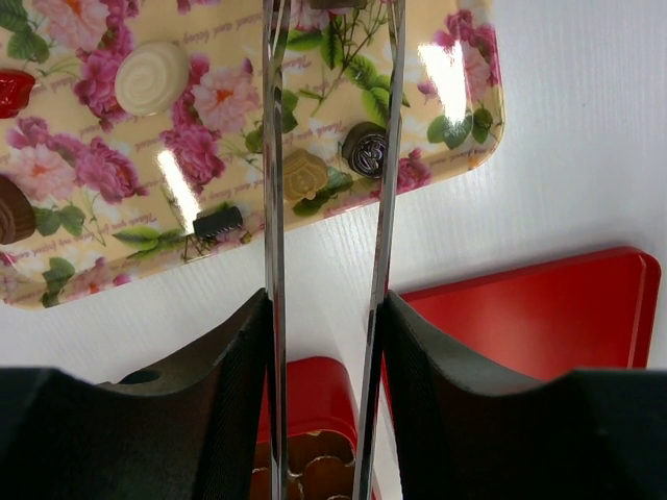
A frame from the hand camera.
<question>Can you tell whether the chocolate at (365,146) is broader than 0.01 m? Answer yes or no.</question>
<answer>yes</answer>
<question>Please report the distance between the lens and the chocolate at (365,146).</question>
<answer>0.206 m</answer>
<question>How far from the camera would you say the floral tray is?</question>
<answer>0.218 m</answer>
